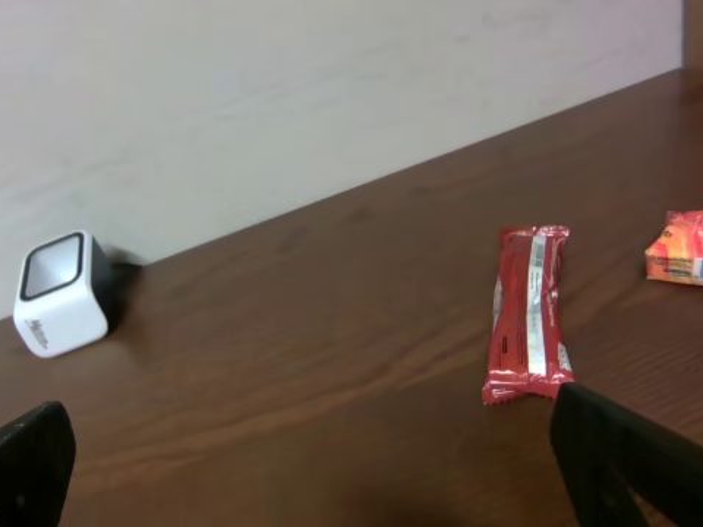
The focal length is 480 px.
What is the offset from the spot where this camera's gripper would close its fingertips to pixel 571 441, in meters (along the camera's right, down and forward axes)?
(0.052, 0.000, 0.002)

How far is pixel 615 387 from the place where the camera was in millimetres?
287

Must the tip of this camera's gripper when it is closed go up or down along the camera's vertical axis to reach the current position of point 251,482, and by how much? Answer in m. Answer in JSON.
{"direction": "down", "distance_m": 0.103}

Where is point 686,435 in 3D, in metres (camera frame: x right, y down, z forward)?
(0.166, 0.086, 0.254)

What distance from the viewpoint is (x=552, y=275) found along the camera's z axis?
353 mm

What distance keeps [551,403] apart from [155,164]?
19.08 inches

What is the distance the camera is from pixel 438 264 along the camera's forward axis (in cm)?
43.5

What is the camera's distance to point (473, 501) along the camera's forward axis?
0.25m

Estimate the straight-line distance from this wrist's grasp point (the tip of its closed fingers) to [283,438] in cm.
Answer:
23.8

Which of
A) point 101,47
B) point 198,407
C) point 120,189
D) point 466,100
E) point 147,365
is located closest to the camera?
point 198,407

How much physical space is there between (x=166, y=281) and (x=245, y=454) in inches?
12.16

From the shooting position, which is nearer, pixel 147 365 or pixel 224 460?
pixel 224 460

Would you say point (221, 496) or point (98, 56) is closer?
point (221, 496)

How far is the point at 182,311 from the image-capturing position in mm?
488

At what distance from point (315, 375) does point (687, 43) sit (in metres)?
0.63

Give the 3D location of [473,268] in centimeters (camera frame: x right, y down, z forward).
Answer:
(10.2, 0.4, 41.5)

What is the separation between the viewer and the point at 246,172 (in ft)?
1.92

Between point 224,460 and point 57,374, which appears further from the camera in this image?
point 57,374

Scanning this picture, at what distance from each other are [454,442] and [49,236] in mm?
542

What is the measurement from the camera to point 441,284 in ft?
1.34

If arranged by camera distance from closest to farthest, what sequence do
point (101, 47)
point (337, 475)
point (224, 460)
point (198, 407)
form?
point (337, 475) < point (224, 460) < point (198, 407) < point (101, 47)

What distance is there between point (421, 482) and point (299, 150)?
42.6cm

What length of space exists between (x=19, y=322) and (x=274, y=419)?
30.3 cm

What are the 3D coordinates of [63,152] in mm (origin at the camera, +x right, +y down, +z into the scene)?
(-337, -130, 522)

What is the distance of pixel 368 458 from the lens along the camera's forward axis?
0.29 metres

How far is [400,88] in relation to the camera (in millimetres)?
580

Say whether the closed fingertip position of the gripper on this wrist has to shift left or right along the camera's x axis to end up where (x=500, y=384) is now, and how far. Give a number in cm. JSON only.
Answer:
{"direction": "right", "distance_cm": 9.8}
